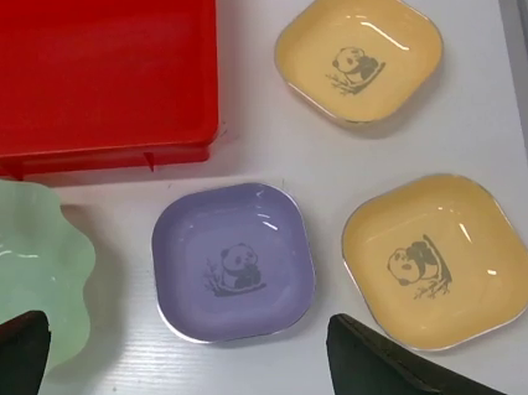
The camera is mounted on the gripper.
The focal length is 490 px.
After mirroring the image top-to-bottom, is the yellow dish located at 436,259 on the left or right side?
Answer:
right
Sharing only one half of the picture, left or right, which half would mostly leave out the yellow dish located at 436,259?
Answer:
left
